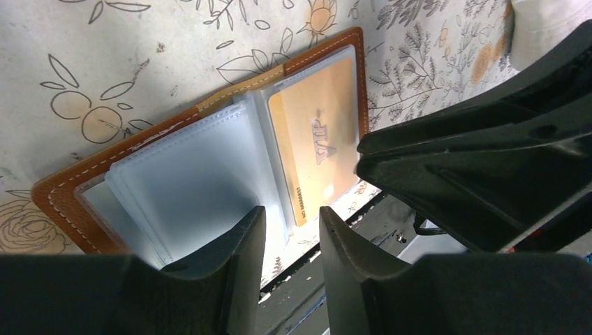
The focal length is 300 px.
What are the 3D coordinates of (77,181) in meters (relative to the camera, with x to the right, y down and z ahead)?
(-0.069, 0.003, 0.093)

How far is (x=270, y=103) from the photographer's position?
12.9 centimetres

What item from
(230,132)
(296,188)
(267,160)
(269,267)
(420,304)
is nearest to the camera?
(420,304)

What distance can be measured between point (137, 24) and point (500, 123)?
16.4cm

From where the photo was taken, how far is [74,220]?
96mm

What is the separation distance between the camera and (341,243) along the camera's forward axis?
0.093 meters

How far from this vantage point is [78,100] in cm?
9.1

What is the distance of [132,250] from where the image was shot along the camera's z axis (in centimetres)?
11.2

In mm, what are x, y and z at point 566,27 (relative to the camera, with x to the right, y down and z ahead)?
(245, -130, 271)

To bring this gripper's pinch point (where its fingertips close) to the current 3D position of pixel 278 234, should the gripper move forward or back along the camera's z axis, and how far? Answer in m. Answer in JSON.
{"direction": "forward", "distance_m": 0.024}

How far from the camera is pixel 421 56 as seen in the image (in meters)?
0.216

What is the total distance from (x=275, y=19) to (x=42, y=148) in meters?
0.095

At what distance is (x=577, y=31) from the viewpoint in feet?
0.461

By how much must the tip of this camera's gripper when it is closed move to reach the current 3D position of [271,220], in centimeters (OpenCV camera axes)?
(-1.2, 0.8, 1.2)

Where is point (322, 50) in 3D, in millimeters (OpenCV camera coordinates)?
(12, -58, 144)

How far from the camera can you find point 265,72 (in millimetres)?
132

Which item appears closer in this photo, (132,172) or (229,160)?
(132,172)

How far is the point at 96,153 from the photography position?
9.8 centimetres

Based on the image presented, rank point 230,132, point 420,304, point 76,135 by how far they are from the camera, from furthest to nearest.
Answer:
point 230,132
point 76,135
point 420,304

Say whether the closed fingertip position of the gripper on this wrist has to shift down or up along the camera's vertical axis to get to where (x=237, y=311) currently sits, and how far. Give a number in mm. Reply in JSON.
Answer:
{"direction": "down", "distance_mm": 18}

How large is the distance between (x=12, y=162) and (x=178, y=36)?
6.2cm

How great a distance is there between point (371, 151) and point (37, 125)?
0.145 meters

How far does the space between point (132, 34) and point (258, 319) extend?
19.0 centimetres

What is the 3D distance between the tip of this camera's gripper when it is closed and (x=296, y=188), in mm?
17

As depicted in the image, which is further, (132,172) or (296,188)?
(296,188)

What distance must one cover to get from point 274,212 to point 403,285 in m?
0.120

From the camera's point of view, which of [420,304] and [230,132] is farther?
[230,132]
